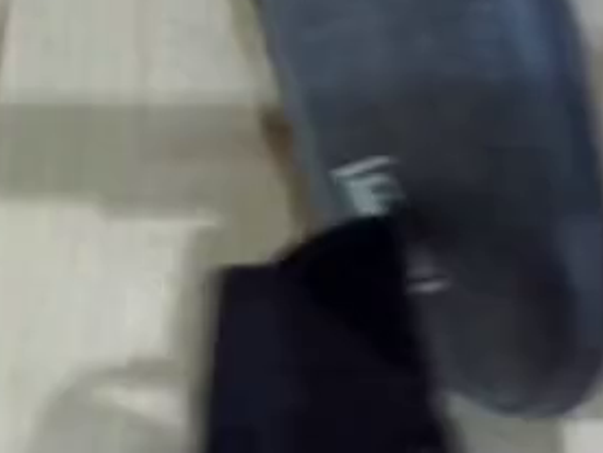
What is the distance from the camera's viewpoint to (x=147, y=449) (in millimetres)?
240

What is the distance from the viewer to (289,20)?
0.742ft

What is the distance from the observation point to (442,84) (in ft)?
0.63

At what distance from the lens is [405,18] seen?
0.648 feet

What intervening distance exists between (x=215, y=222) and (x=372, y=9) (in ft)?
0.27

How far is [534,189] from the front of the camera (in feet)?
0.59

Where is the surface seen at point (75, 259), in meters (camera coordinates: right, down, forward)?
(-0.067, 0.010, 0.240)

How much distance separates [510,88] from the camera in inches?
7.08

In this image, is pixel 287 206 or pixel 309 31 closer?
pixel 309 31

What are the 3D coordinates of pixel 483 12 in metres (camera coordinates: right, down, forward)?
(0.042, -0.050, 0.181)

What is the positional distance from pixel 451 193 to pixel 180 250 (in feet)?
0.29

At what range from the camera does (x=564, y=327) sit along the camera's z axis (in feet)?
0.60

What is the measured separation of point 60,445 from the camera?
23.7 centimetres

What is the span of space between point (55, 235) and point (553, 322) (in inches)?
5.67

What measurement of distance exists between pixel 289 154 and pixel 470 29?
0.08m

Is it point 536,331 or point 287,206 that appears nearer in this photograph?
point 536,331

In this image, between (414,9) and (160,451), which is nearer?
(414,9)
